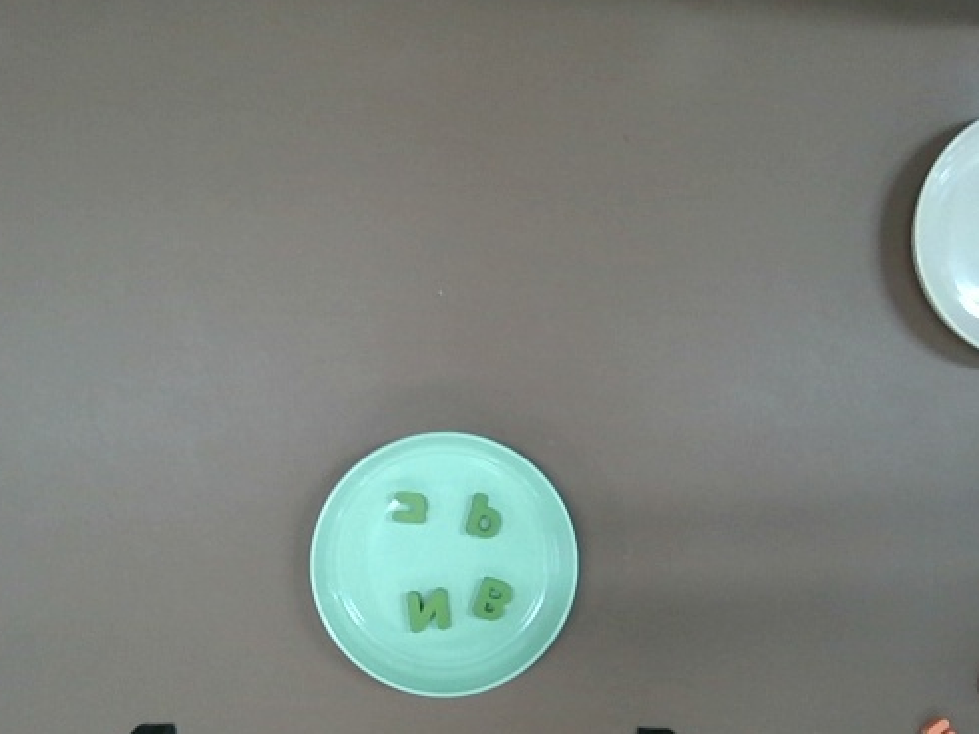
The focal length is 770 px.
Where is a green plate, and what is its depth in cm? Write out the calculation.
Position in the image: (347, 593)
Endpoints: (311, 564), (578, 564)
Apparent span = 578 - 311 = 267 px
Real span ~ 20.0 cm
Depth = focal length * real span / apparent span = 770 * 20.0 / 267 = 57.7 cm
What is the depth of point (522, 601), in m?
0.601
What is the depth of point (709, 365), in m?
0.607
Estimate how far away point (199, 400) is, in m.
0.590
